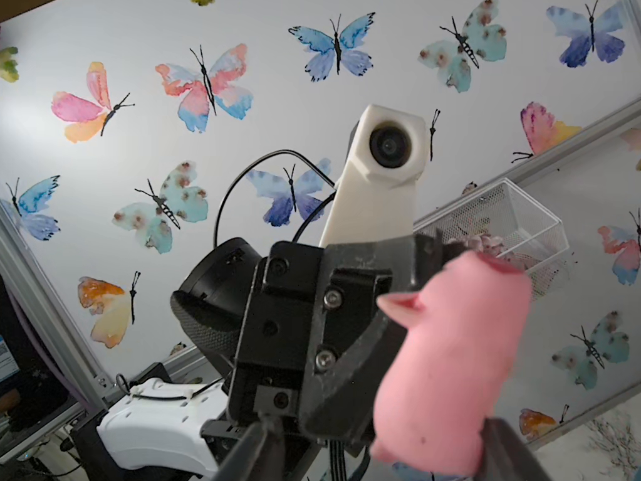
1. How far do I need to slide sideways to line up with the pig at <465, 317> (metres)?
right: 0.019
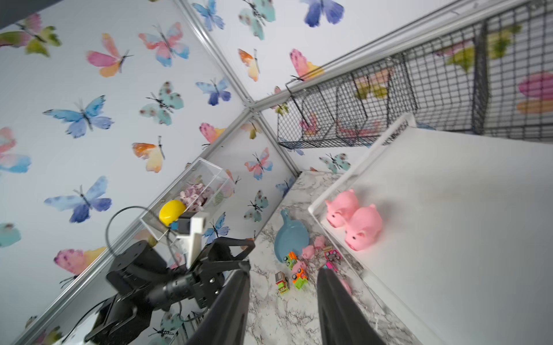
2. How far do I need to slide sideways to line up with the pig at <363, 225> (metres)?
right: 0.090
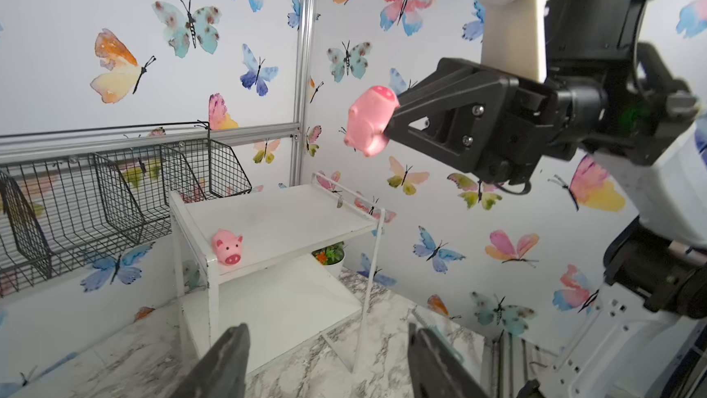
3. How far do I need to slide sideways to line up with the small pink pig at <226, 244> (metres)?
left: 0.117
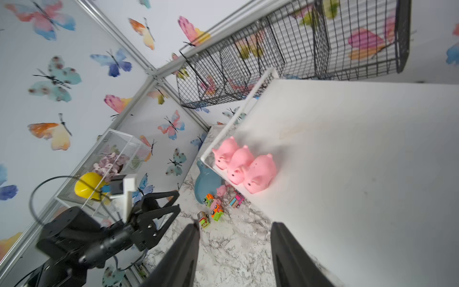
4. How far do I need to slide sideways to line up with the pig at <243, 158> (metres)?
right: 0.015
